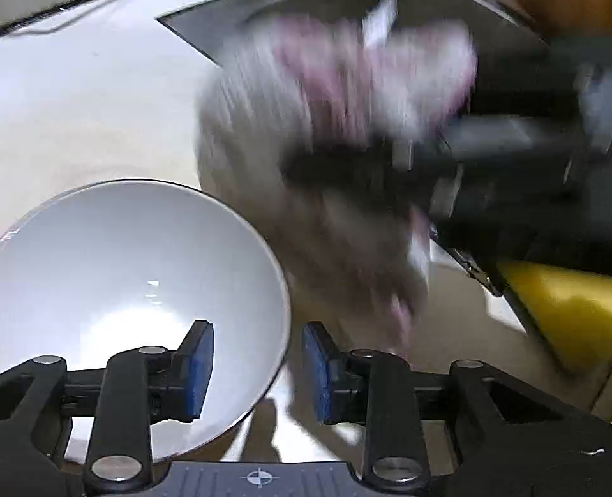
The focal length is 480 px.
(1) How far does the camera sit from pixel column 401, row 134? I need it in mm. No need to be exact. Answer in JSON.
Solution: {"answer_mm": 153}
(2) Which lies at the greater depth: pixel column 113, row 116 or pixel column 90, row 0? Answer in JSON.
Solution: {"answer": "pixel column 90, row 0"}
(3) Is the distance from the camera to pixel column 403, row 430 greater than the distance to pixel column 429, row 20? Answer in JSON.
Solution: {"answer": false}
